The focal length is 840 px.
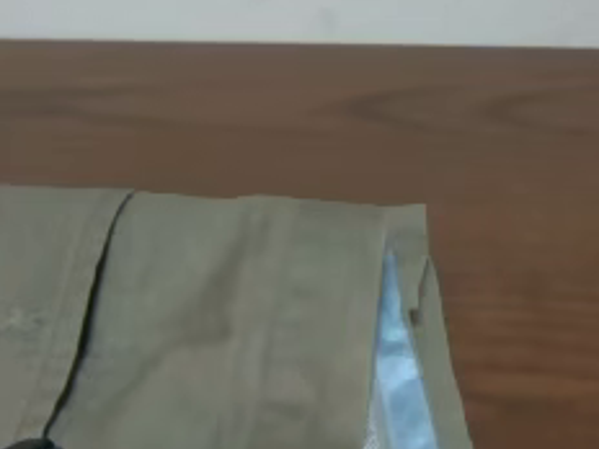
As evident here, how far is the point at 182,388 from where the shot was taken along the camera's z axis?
29.3 cm

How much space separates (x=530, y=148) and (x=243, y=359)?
0.249m

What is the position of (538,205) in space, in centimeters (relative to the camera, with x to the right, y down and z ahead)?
(12.5, -1.0, 42.8)

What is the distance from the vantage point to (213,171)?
1.573 feet

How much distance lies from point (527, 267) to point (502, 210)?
0.161ft

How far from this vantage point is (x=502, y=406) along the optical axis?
1.038 feet

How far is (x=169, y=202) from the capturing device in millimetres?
354

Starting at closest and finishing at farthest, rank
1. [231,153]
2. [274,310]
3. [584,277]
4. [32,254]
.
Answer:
[274,310] < [32,254] < [584,277] < [231,153]

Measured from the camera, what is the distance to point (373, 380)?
29.4 cm

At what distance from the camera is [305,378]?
11.56 inches

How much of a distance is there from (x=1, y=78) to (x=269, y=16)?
181 mm

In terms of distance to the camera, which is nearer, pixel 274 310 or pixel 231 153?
pixel 274 310

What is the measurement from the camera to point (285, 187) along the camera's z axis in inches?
18.14

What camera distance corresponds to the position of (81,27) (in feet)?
2.111

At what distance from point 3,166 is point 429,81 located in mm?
261

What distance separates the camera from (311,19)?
24.11 inches

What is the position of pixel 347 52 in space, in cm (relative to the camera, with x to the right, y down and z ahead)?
(3.5, -12.3, 60.1)

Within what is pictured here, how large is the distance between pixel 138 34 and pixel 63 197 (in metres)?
0.302

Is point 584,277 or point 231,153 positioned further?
point 231,153

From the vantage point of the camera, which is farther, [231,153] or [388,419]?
[231,153]

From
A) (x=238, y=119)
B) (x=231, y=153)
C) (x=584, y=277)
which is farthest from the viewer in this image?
(x=238, y=119)

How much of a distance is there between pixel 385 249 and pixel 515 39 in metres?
0.331

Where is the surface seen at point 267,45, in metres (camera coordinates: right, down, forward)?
(-0.021, -0.131, 0.622)
